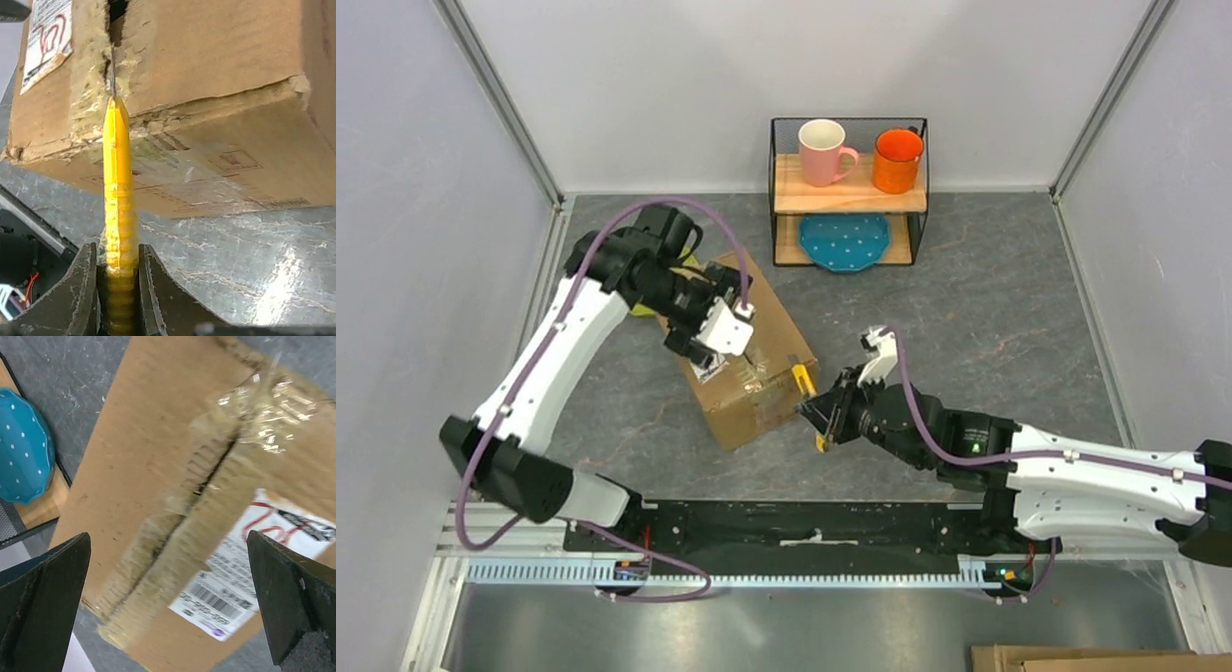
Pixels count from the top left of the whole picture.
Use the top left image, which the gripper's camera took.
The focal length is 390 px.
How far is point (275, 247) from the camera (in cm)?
31.7
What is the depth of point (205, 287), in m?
0.348
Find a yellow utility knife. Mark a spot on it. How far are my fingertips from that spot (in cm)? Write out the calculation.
Where the fingertips would meet: pixel (120, 252), depth ~ 14.9 cm
Yellow utility knife: pixel (121, 178), depth ~ 11.4 cm
Forward = object depth - fingertip depth = 11.4 - 14.9 = -3.5 cm
Right of the fingertips ~ 0.1 cm
Down from the fingertips ~ -2.6 cm
Straight-line distance = sqrt(forward**2 + right**2 + down**2) = sqrt((-3.5)**2 + 0.1**2 + (-2.6)**2) = 4.4 cm
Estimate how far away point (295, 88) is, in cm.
14.6
